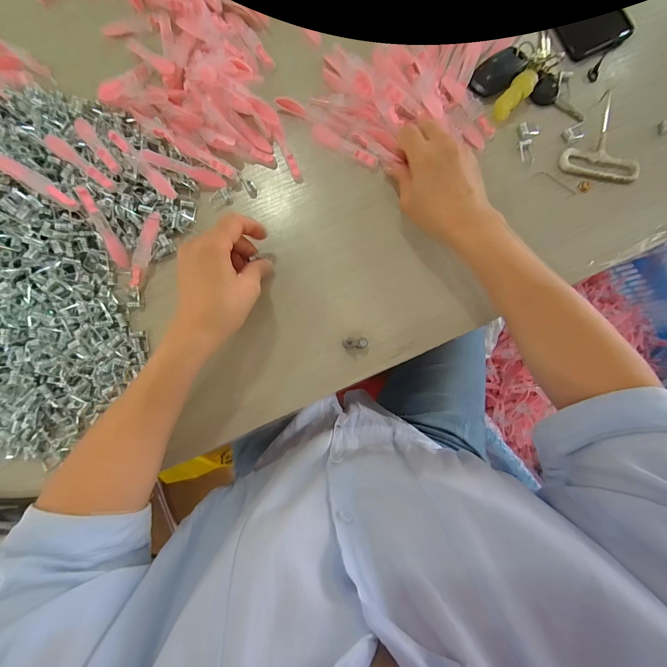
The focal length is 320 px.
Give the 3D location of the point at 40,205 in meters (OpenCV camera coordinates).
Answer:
(-0.270, -0.118, 0.295)

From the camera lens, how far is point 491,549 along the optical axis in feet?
0.624

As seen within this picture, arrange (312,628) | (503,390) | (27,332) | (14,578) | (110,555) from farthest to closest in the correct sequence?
(503,390) > (27,332) > (110,555) > (14,578) > (312,628)

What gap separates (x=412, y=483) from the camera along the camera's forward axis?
245 millimetres

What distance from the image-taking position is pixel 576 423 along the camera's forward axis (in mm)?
254

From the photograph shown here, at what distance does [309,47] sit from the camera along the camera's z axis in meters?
0.353

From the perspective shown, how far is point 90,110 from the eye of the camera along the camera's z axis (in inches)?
13.13

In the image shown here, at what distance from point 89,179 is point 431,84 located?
0.354 m

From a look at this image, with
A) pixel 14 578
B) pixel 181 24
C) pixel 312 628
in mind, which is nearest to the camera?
pixel 312 628

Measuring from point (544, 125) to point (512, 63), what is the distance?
7.5 centimetres

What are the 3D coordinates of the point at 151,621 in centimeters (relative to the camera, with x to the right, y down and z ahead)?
(-12.2, 19.3, 21.4)

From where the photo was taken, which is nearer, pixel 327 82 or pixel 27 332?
pixel 27 332

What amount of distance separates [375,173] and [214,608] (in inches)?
15.17

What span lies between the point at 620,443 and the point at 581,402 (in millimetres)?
36

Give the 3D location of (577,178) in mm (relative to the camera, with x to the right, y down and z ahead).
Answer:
(263, -168, 345)

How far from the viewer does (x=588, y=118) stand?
0.355 meters

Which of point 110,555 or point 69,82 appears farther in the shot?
point 69,82

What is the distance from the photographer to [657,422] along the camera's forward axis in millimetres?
219

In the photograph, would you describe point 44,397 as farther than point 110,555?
Yes

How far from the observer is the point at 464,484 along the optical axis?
0.226m

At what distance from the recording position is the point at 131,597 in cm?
22.1

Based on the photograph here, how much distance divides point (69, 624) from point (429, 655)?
210 millimetres

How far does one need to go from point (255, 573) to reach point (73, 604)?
116 millimetres
